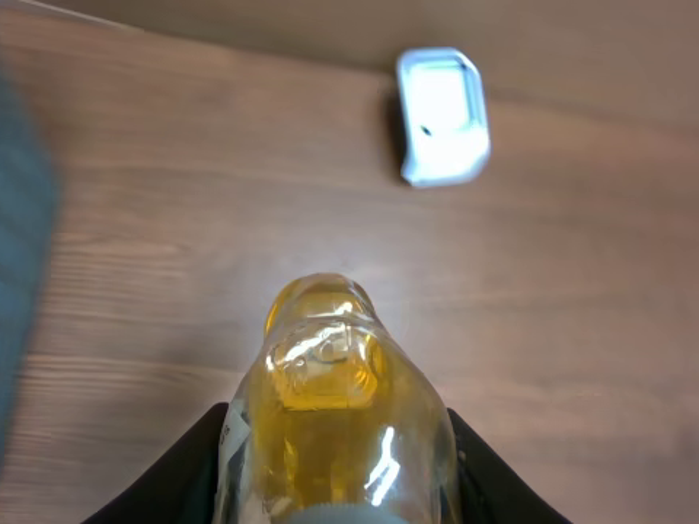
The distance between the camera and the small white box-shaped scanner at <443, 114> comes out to 52.2 centimeters.
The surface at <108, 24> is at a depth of 53.8 centimeters.
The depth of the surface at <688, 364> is 61.0 centimeters.
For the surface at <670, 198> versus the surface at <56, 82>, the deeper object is the surface at <670, 198>.
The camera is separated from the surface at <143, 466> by 44.0 centimeters.
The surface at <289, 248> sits 52.4 centimeters from the camera.
